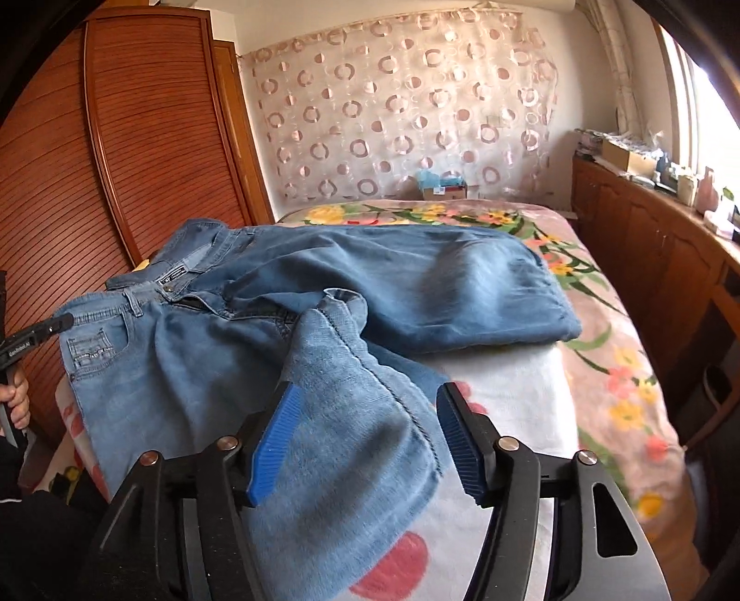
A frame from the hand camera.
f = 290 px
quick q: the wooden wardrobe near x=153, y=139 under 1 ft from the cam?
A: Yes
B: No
B

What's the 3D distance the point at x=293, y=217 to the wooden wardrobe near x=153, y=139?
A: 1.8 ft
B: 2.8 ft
B

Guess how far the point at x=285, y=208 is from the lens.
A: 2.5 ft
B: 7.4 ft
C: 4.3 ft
B

